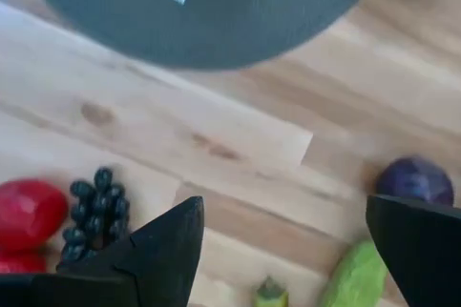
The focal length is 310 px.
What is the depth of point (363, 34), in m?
0.280
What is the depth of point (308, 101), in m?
0.293
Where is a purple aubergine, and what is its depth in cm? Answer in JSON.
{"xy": [411, 178], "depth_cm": 25.2}
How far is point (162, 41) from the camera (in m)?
0.283
